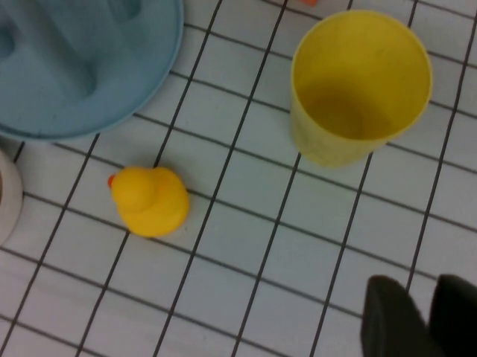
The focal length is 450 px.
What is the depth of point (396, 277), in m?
0.312
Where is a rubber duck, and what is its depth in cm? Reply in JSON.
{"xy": [150, 196], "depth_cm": 29.1}
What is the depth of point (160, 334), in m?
0.299
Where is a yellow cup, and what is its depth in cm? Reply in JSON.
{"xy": [361, 71], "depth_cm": 30.9}
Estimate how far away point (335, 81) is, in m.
0.327
